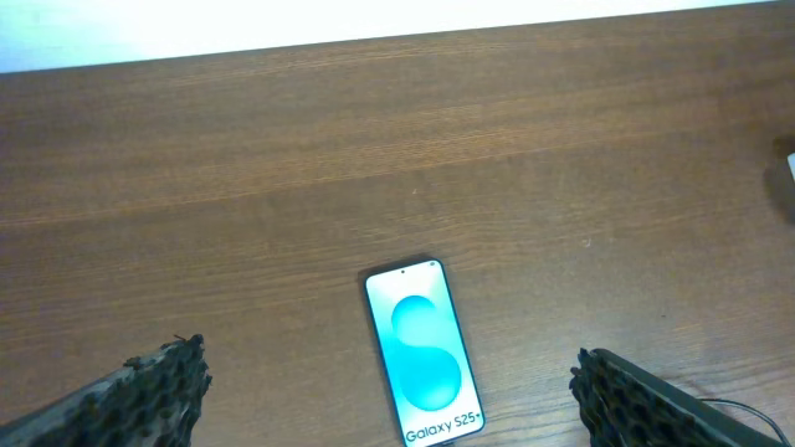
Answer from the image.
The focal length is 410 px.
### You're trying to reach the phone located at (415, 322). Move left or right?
Right

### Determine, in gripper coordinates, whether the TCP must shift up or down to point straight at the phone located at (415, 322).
Down

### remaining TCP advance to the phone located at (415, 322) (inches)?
~8.6 inches

